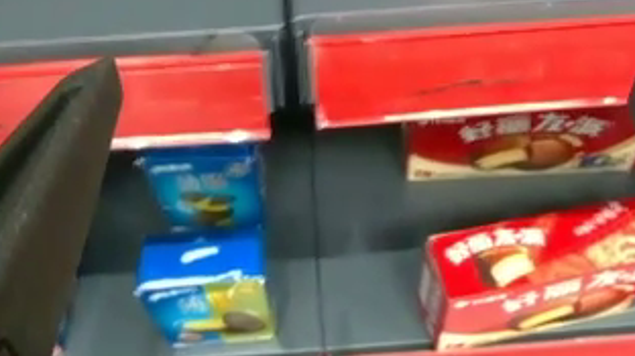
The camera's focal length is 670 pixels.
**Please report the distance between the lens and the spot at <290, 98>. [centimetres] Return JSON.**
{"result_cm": 28.6}

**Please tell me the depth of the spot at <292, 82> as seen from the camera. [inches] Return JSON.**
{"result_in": 11.1}

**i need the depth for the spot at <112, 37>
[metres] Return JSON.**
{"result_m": 0.273}

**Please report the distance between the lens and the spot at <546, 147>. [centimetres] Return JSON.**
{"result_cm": 64.5}

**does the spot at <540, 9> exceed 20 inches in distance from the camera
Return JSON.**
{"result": false}

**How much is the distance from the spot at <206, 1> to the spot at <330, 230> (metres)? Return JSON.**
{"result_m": 0.403}

